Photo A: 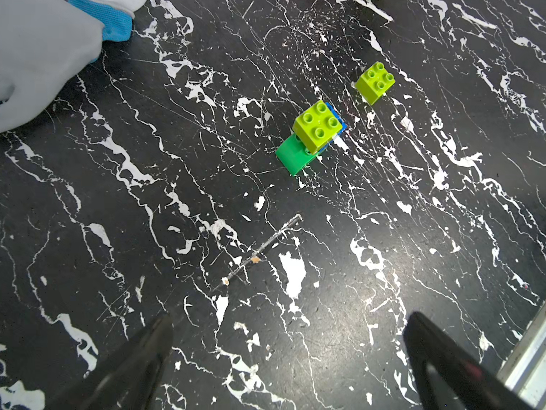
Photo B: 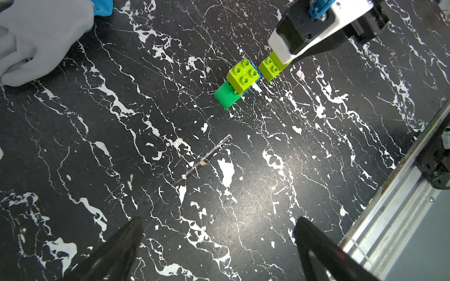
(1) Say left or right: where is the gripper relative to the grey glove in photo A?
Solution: right
